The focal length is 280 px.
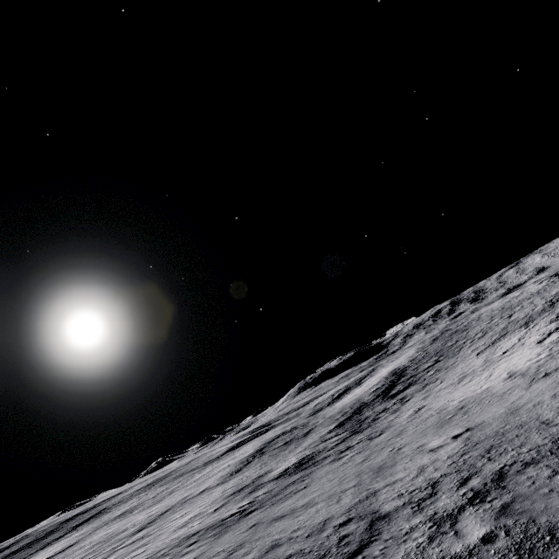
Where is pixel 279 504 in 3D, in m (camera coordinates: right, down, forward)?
(0.02, 11.40, 14.17)

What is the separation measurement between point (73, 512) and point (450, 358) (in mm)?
95273

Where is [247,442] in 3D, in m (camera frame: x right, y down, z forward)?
(-6.08, 31.09, 53.34)

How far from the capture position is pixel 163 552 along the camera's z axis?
14922 mm

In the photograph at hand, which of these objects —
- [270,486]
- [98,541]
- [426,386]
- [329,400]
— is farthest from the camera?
[329,400]

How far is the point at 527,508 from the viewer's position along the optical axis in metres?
6.63

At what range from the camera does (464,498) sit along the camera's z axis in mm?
8055

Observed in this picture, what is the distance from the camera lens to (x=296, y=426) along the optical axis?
40719 millimetres

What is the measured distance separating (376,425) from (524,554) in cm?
1702

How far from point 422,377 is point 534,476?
23218mm

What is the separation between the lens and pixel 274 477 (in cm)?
1991

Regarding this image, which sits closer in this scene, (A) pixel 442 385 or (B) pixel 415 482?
(B) pixel 415 482

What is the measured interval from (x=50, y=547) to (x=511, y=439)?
65.3 metres

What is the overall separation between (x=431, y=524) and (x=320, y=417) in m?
32.5

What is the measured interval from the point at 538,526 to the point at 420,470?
5317mm

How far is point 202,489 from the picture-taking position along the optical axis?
28172mm

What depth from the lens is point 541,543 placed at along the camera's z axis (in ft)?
18.5

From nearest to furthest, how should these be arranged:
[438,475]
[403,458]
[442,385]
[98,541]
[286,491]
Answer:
[438,475] < [403,458] < [286,491] < [442,385] < [98,541]

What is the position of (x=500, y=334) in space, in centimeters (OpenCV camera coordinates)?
(2235, 551, 2822)

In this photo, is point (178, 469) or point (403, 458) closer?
point (403, 458)

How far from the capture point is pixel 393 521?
338 inches

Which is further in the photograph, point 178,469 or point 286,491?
point 178,469

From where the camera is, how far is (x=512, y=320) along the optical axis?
30.2m
